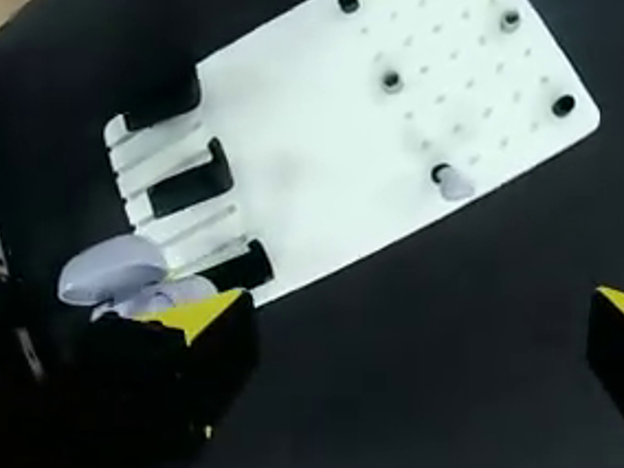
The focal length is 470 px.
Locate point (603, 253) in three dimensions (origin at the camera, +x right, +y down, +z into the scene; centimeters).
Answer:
(16.1, 1.8, 22.7)

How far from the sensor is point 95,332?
83 millimetres

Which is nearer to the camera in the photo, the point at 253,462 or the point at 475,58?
the point at 475,58

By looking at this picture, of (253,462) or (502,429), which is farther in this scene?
(253,462)

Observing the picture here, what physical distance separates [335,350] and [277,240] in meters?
0.07

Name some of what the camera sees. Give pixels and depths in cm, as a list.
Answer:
- earbud (451, 183): 21.7 cm
- case (115, 273): 14.6 cm
- board (324, 137): 26.6 cm

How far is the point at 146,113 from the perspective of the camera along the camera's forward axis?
276 mm

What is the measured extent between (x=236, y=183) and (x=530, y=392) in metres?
0.21

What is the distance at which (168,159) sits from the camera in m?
0.30

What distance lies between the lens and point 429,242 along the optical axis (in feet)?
0.84

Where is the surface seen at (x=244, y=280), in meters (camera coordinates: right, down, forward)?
(-0.037, 0.026, 0.254)

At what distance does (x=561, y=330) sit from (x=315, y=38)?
0.23 meters

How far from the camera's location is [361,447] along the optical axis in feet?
0.89

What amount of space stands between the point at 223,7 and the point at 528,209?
24.2 cm

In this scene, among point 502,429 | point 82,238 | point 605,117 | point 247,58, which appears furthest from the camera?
point 82,238

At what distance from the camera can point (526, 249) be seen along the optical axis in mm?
240

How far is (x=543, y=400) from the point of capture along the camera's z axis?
23.9cm

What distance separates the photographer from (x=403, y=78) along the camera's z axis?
9.96 inches
